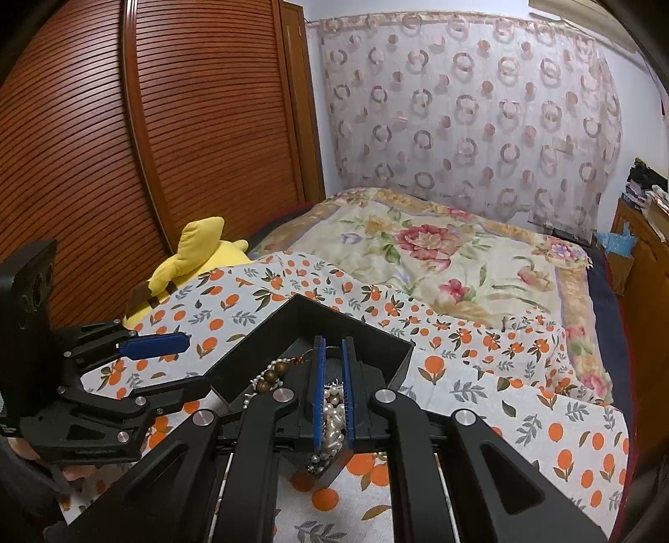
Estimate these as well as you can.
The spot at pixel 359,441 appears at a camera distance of 6.7 centimetres.
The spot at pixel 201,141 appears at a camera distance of 71.6 centimetres.
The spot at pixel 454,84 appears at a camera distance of 121.9 centimetres.
